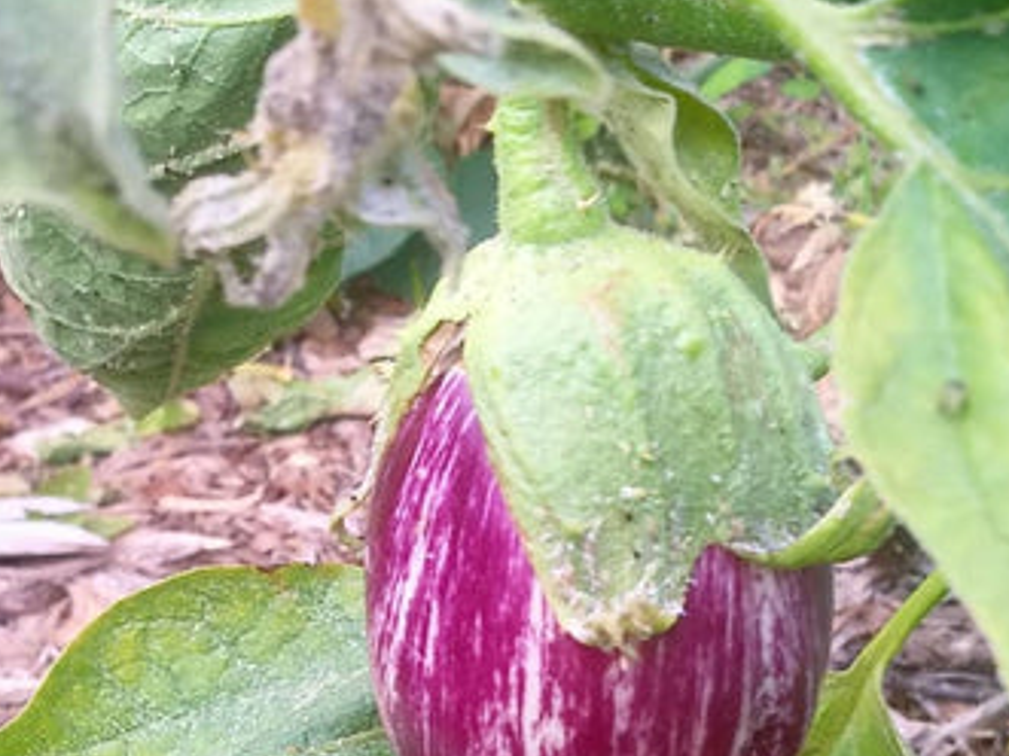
Depth estimate for the purple striped eggplant at pixel (x=562, y=699), please.
Answer:
44.9cm.
what is distance of the green calyx at pixel (x=638, y=419) to the camera
Answer:
44.0cm.
Quick check: the green calyx at pixel (x=638, y=419) wider than 9cm?
Answer:
No.
